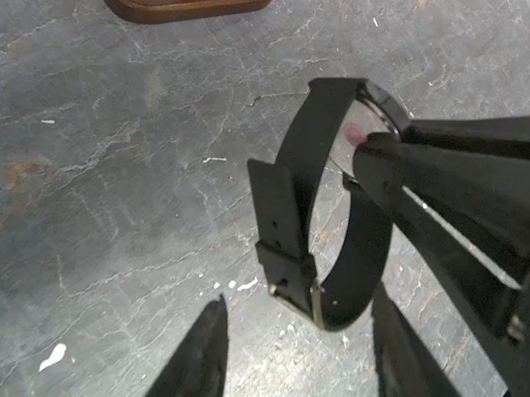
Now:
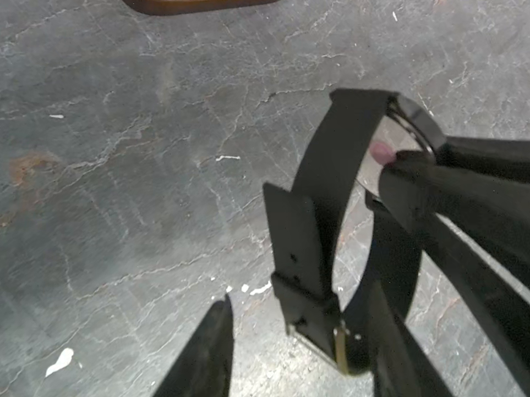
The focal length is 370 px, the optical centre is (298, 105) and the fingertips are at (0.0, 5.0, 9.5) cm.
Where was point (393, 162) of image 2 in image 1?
[364, 142]
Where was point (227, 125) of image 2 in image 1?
[213, 128]
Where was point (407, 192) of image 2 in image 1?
[377, 168]
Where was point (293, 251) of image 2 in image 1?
[274, 218]
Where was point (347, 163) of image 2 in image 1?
[321, 138]
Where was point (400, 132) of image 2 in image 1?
[371, 116]
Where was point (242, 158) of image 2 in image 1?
[229, 159]
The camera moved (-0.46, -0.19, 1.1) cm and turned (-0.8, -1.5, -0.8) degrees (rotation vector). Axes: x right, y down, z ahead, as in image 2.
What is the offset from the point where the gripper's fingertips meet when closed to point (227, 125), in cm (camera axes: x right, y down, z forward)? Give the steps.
In image 1: (213, 128)
Lens distortion: small
Corrected for the turn = (213, 128) rotated by (0.8, 1.5, 0.8) degrees = (223, 122)
Parallax in x = 223 - 227 = -4 px, too small to triangulate
Depth by eye ~ 23.1 cm
Right of the camera ~ -4.4 cm
Down from the camera ~ 1.1 cm
From the fingertips = (right, down, depth) - fingertips = (-4.4, 1.1, 23.1) - (0.0, 5.0, 9.5) = (-4.4, -3.9, 13.6) cm
Is that point where the fingertips would close? no
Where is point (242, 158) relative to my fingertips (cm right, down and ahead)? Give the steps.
In image 1: (229, 159)
Lens distortion: small
Corrected for the turn = (229, 159) rotated by (0.8, 1.5, 0.8) degrees = (238, 153)
Parallax in y = 153 - 158 = -5 px, too small to triangulate
Depth by eye ~ 23.0 cm
Right of the camera ~ -3.5 cm
Down from the camera ~ 3.1 cm
From the fingertips = (right, down, depth) - fingertips = (-3.5, 3.1, 23.0) - (0.0, 5.0, 9.5) = (-3.5, -1.9, 13.5) cm
Is that point where the fingertips would close? no
